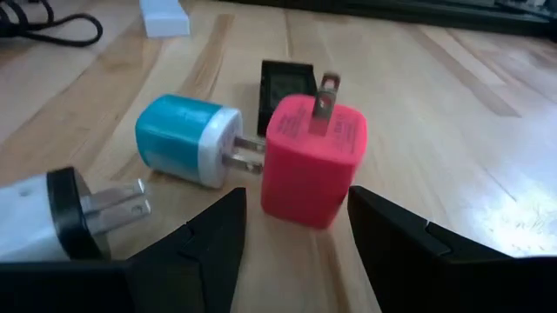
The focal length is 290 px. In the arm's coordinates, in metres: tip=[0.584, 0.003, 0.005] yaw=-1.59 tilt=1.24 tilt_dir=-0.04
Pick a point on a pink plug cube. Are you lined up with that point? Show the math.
Pink plug cube: pixel (314, 161)
Where the gripper would land if it went straight down: (305, 202)
Gap right in the image ≈ -0.001 m
Gap up in the image ≈ -0.005 m (measured in the arm's xy plane; from this camera angle, the point appears above the landing spot)
Image right, in the arm's axes = (cos(yaw), sin(yaw)) = (cos(-1.59), sin(-1.59)) = (-0.019, -1.000)
Image up, in the arm's axes = (-sin(yaw), cos(yaw)) = (1.000, -0.019)
Move = gap right × image right + gap up × image up = -0.001 × (-0.019, -1.000) + (-0.005) × (1.000, -0.019) = (-0.005, 0.001) m
New position = tip + move = (0.584, 0.003) + (-0.005, 0.001) = (0.579, 0.004) m
Distance to move = √((-0.005)² + 0.001²) = 0.005 m
Lined up (within 0.02 m)? 0.005 < 0.02, so yes
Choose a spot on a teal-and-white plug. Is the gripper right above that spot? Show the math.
Teal-and-white plug: pixel (188, 138)
Where the gripper would land if it went straight down: (305, 202)
Gap right in the image ≈ -0.045 m
Gap up in the image ≈ 0.012 m
Image right, in the arm's axes = (cos(yaw), sin(yaw)) = (cos(-1.59), sin(-1.59)) = (-0.019, -1.000)
Image up, in the arm's axes = (-sin(yaw), cos(yaw)) = (1.000, -0.019)
Move = gap right × image right + gap up × image up = -0.045 × (-0.019, -1.000) + 0.012 × (1.000, -0.019) = (0.013, 0.045) m
New position = tip + move = (0.584, 0.003) + (0.013, 0.045) = (0.597, 0.048) m
Distance to move = √(0.013² + 0.045²) = 0.047 m
Lined up (within 0.02 m)? 0.047 ≥ 0.02, so no
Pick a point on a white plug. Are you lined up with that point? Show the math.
White plug: pixel (52, 216)
Where the gripper would land if it went straight down: (305, 202)
Gap right in the image ≈ -0.069 m
Gap up in the image ≈ -0.027 m
Image right, in the arm's axes = (cos(yaw), sin(yaw)) = (cos(-1.59), sin(-1.59)) = (-0.019, -1.000)
Image up, in the arm's axes = (-sin(yaw), cos(yaw)) = (1.000, -0.019)
Move = gap right × image right + gap up × image up = -0.069 × (-0.019, -1.000) + (-0.027) × (1.000, -0.019) = (-0.026, 0.070) m
New position = tip + move = (0.584, 0.003) + (-0.026, 0.070) = (0.558, 0.073) m
Distance to move = √((-0.026)² + 0.070²) = 0.075 m
Lined up (within 0.02 m)? 0.075 ≥ 0.02, so no
